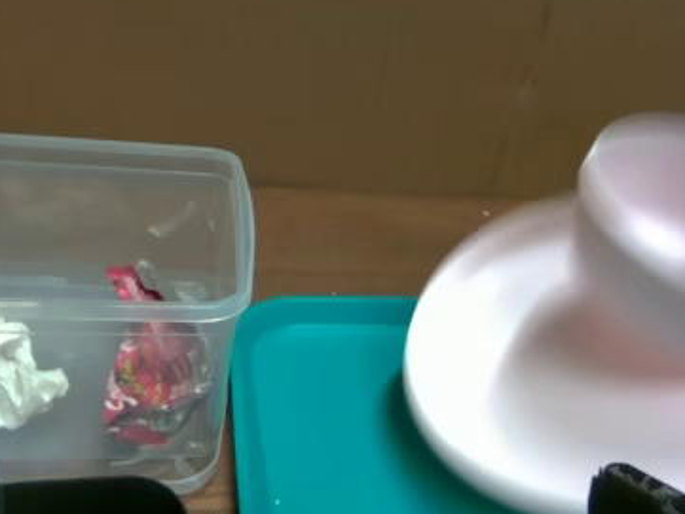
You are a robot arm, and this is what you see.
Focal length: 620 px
- farther from camera (the spot at pixel 363,494 vs the spot at pixel 501,177): the spot at pixel 501,177
- deeper object, the spot at pixel 452,78 vs the spot at pixel 587,444: the spot at pixel 452,78
- which nearer the spot at pixel 54,505 vs the spot at pixel 556,403: the spot at pixel 54,505
- the spot at pixel 446,247 depth value: 55.8 cm
